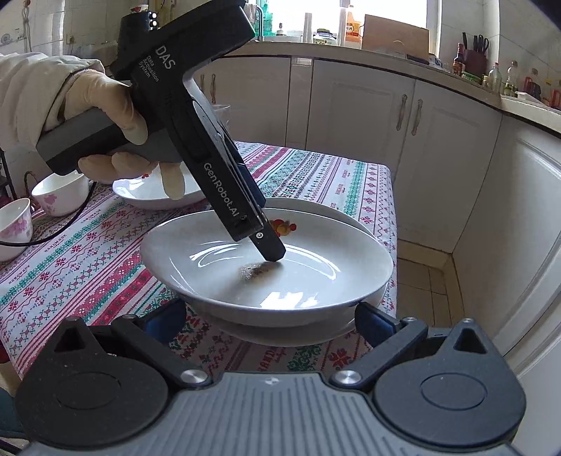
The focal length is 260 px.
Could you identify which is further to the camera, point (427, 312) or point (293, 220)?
point (427, 312)

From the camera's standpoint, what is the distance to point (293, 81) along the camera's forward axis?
860 millimetres

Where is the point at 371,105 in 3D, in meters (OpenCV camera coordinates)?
(0.362, -0.497, 0.813)

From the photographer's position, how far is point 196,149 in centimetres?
12.8

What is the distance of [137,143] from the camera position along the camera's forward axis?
0.15 meters

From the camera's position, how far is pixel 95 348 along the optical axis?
0.196 feet

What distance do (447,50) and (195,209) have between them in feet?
4.74

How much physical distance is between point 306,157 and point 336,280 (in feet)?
1.28

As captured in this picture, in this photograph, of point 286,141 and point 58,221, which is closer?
point 58,221

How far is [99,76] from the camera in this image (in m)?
0.13

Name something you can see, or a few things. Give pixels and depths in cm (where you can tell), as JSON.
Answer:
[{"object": "table", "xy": [70, 266], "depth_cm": 23.0}, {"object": "black cable", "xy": [64, 228]}, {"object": "top plate", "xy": [217, 253], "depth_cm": 18.3}]

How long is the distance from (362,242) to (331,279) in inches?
1.55

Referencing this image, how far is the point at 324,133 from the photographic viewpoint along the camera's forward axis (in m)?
0.94

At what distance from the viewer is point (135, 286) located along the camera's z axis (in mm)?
216

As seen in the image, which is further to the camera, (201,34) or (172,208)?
(172,208)

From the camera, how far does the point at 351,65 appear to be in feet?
2.44

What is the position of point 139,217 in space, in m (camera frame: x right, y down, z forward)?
(-0.174, -0.031, 0.310)

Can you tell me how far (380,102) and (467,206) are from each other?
548mm
